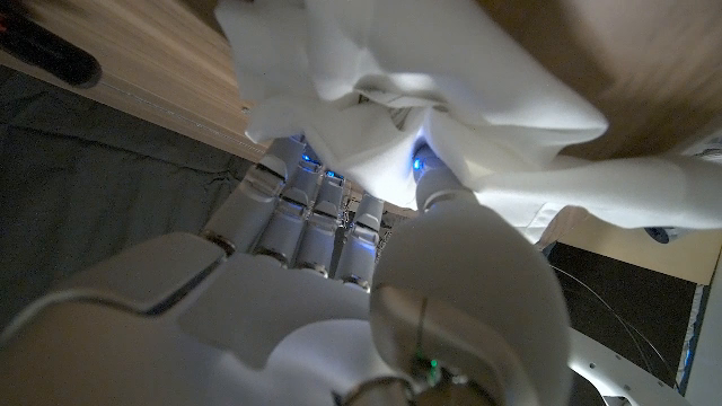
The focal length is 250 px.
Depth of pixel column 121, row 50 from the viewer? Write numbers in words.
seventeen centimetres
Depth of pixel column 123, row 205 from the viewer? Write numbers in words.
sixty-one centimetres
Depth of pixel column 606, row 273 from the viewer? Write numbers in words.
one hundred sixty-three centimetres
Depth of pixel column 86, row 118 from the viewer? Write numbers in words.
fifty-two centimetres
